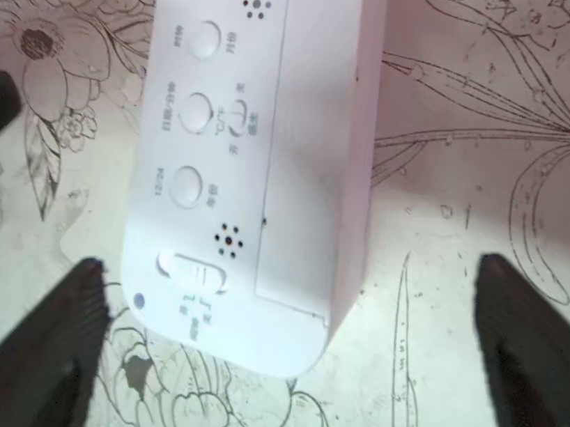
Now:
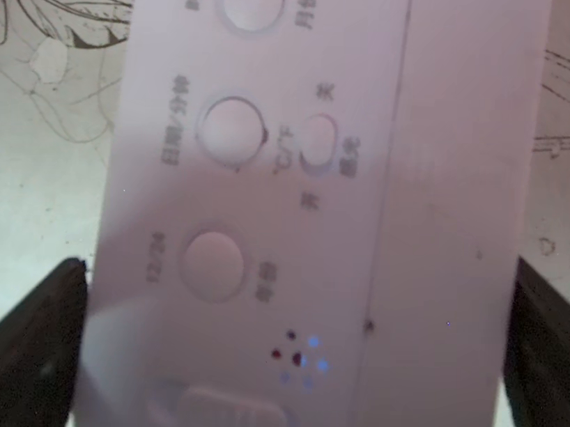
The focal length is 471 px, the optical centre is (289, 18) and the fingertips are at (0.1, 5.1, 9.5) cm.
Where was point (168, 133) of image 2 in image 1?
[165, 113]
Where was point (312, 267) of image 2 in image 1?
[235, 187]
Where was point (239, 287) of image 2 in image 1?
[198, 198]
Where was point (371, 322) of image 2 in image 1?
[265, 219]
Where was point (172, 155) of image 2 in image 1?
[167, 125]
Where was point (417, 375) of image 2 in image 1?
[294, 252]
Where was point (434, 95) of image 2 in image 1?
[299, 88]
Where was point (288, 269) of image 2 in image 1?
[223, 188]
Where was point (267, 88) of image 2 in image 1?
[212, 87]
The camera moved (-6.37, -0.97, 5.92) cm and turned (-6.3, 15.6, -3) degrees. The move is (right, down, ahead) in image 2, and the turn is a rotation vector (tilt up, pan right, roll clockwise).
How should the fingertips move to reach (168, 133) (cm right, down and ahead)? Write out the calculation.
In image 1: (165, 113)
Lens distortion: small
Corrected for the turn = (165, 113) rotated by (6.3, -15.6, 3) degrees = (12, 57)
Disparity in x = 12 − 168 = -156 px
Pixels from centre = 12 − 289 = -277 px
Depth = (focal length × move right − pixels from centre × move ahead) / disparity = (471 × (-6.37) − (-277) × 5.92) / (-156) = (-3000.27 − (-1639.84)) / (-156) = -1360.43 / (-156) = 8.7 cm
Right of the camera = (x − centre x) × depth / focal length = (168 − 289) × 8.7 / 471 = -2.2 cm
Down from the camera = (y − centre y) × depth / focal length = (133 − 18) × 8.7 / 471 = 2.1 cm
Offset = (right, down, depth) − fingertips = (-2.2, 2.1, 8.7) − (0.1, 5.1, 9.5) = (-2.3, -3.0, -0.8) cm
Between the fingers? no
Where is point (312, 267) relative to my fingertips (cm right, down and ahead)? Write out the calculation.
In image 1: (235, 187)
Lens distortion: small
Corrected for the turn = (235, 187) rotated by (6.3, -15.6, 3) degrees = (93, 134)
Disparity in x = 93 − 312 = -219 px
Pixels from centre = 93 − 289 = -196 px
Depth = (focal length × move right − pixels from centre × move ahead) / disparity = (471 × (-6.37) − (-196) × 5.92) / (-219) = (-3000.27 − (-1160.32)) / (-219) = -1839.95 / (-219) = 8.4 cm
Right of the camera ≈ 0.4 cm
Down from the camera ≈ 4.1 cm
Offset = (right, down, depth) − fingertips = (0.4, 4.1, 8.4) − (0.1, 5.1, 9.5) = (0.3, -1.0, -1.1) cm
Between the fingers? maybe
